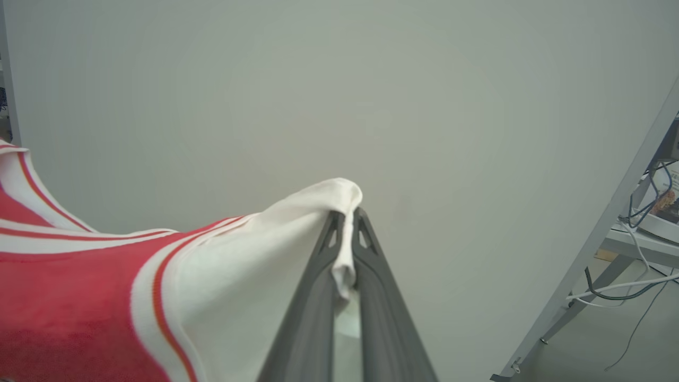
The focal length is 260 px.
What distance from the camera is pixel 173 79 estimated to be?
1.463 ft

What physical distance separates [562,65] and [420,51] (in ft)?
0.66

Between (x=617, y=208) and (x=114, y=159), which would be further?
(x=114, y=159)

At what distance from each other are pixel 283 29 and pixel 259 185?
0.862 feet

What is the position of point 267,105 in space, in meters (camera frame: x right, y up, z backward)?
(-0.120, 0.144, -0.439)

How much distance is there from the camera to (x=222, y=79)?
435 millimetres

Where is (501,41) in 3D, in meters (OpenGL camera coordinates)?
(0.233, 0.213, -0.361)

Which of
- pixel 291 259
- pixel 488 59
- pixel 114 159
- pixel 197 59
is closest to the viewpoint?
pixel 291 259

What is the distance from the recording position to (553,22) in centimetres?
34.3

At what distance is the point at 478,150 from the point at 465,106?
7.4 cm

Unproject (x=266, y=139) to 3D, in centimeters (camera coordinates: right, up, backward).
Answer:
(-12.7, 8.9, -45.8)

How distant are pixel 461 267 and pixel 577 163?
0.830 ft

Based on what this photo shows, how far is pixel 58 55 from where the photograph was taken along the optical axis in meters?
0.46

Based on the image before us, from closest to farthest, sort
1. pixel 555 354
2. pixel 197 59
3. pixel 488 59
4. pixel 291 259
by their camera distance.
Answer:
pixel 291 259
pixel 488 59
pixel 197 59
pixel 555 354

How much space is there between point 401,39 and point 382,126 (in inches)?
5.03

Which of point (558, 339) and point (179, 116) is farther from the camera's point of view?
point (558, 339)

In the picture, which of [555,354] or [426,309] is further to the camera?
[555,354]

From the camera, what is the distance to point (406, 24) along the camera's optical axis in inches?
14.70

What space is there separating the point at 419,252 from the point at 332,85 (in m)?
0.33

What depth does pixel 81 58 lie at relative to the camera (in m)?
0.46

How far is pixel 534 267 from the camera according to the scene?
0.46m

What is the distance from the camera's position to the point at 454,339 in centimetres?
53.7

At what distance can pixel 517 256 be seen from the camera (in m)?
0.46
